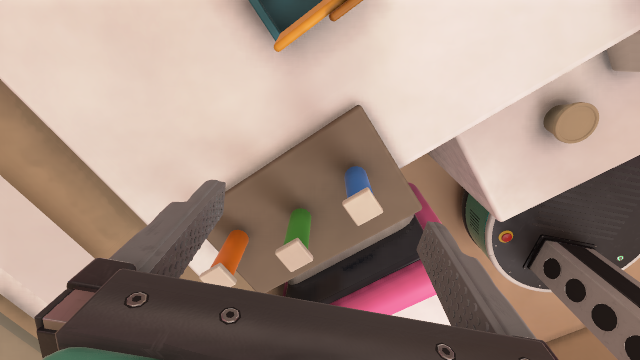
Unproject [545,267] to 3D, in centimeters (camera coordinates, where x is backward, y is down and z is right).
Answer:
(-96.5, 28.7, 73.9)

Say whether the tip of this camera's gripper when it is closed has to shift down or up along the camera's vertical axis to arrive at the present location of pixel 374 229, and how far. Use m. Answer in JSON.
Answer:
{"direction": "down", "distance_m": 0.047}

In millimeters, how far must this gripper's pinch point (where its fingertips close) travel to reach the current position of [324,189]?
220

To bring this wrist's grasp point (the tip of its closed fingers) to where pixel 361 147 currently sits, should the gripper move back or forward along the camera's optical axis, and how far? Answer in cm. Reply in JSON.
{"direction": "forward", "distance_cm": 19.7}

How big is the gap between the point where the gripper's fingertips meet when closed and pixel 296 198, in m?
0.228

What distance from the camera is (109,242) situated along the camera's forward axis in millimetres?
424

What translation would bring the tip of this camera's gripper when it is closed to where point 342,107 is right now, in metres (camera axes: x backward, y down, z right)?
(-0.192, -0.108, 0.025)

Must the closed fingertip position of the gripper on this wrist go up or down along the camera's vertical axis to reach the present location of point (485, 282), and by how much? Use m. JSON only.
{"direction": "down", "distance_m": 0.021}

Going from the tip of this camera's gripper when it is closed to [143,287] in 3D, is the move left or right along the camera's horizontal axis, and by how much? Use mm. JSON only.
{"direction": "left", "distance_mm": 44}

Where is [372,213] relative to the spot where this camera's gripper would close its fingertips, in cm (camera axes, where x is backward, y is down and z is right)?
(-12.3, 1.2, 4.8)

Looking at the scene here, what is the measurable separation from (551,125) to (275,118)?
52.6 centimetres

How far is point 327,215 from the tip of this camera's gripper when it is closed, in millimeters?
236

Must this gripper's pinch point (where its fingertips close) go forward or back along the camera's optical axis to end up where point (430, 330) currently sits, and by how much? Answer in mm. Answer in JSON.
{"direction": "back", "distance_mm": 90}

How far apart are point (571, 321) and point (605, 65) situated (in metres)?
1.526

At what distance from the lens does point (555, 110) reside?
553 millimetres

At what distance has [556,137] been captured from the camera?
547 mm

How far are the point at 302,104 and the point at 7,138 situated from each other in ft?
1.262

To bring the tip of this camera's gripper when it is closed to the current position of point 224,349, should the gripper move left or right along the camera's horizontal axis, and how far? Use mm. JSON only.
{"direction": "left", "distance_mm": 22}

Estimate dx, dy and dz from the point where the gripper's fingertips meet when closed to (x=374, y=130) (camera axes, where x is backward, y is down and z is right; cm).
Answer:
(-19.0, -8.0, 6.3)

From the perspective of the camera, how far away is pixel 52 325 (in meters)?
0.068
